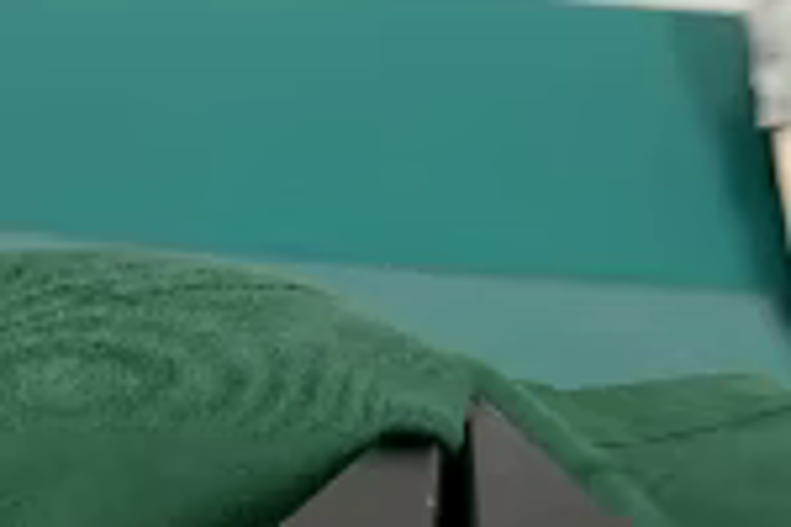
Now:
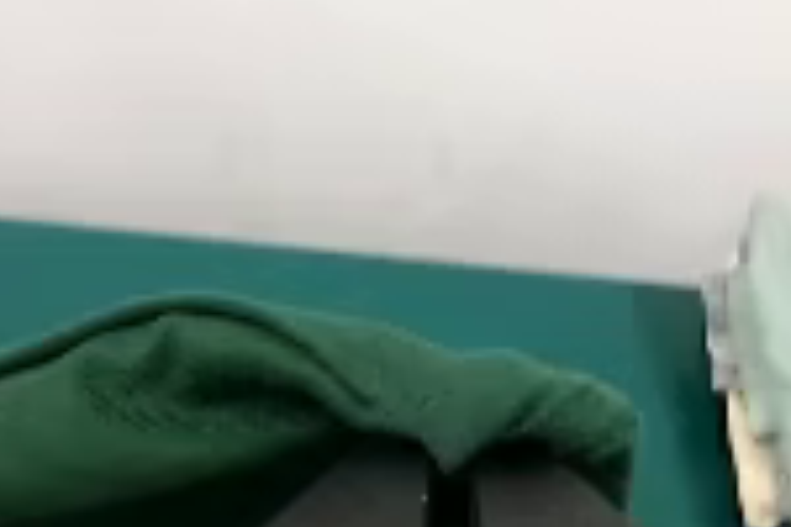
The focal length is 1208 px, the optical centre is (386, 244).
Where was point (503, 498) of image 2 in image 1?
on the gripper
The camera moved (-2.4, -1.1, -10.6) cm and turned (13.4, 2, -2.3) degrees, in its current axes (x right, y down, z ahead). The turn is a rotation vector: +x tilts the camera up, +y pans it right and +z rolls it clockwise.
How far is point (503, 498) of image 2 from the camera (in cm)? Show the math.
In image 1: it moves with the camera, so can't triangulate
Depth ≈ 12.9 cm
